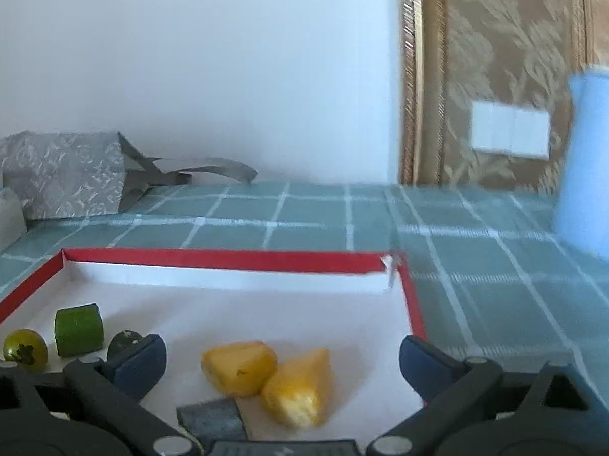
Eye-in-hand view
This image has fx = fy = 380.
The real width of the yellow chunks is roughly 4.3 centimeters.
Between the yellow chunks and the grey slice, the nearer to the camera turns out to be the grey slice.
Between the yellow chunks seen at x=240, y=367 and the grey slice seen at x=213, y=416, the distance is 4.5 centimeters.
